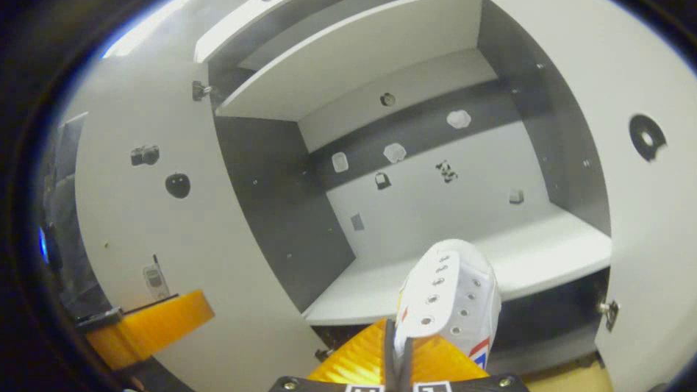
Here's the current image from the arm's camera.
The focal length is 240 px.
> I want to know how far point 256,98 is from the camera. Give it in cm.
I'd say 40 cm.
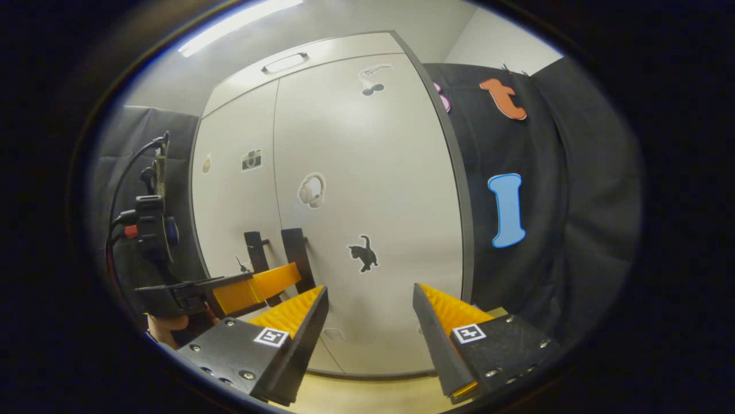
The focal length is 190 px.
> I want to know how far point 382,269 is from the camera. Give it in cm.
I'd say 23 cm.
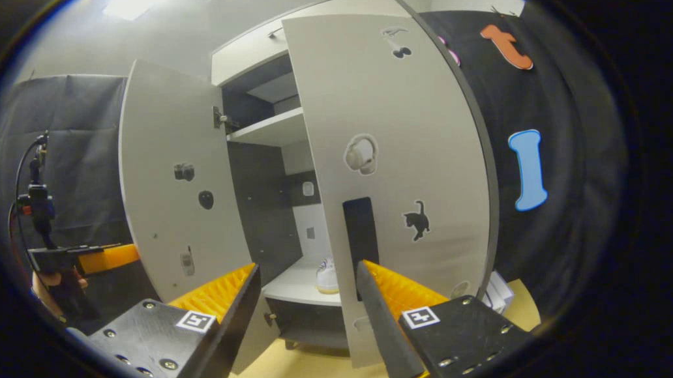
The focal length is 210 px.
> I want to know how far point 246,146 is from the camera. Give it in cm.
I'd say 50 cm.
